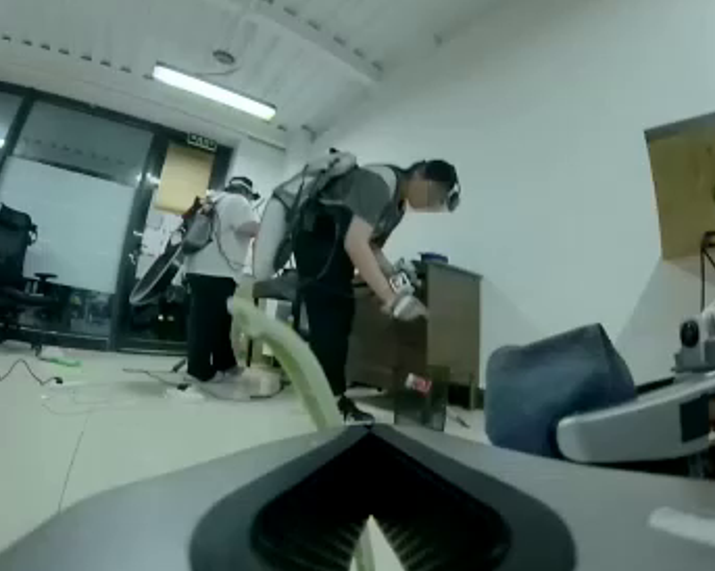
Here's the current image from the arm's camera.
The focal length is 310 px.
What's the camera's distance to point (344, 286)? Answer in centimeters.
It's about 131.5 cm away.
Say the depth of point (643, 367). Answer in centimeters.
I'd say 99.6 cm.
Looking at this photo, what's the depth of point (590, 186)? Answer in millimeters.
It's about 1250 mm away.
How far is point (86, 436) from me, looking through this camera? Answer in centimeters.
Point (86, 436) sits about 70.3 cm away.
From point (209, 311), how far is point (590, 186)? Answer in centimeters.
~218.5 cm
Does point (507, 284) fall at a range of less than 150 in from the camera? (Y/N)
Y
